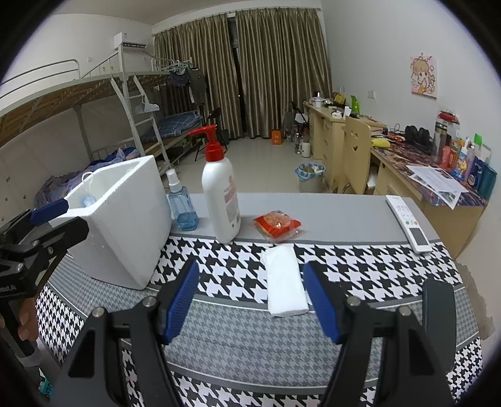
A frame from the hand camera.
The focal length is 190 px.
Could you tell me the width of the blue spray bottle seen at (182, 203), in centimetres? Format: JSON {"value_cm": 4.2}
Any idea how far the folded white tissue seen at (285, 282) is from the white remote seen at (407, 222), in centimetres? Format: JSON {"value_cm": 29.3}
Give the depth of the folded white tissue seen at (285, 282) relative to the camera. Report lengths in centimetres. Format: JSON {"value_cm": 24.6}
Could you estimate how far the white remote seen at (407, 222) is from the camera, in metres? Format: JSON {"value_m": 0.300}
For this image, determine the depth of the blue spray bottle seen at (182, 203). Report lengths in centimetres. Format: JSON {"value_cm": 34.7}
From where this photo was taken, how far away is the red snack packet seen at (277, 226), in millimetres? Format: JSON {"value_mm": 329}
